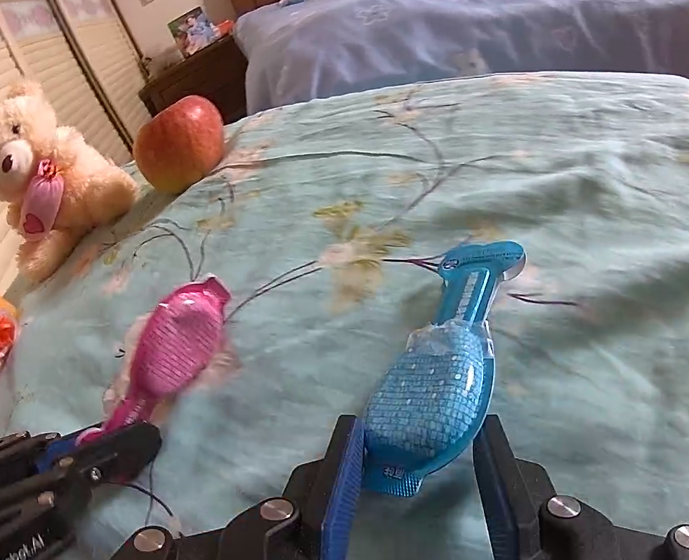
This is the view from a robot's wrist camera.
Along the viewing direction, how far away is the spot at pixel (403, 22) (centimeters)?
roughly 44.6 cm
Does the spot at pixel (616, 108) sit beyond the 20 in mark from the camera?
no
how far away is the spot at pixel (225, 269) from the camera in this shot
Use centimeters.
roughly 25.4 cm
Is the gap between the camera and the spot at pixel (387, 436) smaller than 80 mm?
no
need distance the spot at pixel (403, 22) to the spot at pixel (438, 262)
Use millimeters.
roughly 397 mm
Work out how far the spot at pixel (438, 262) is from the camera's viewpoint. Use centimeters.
roughly 18.5 cm
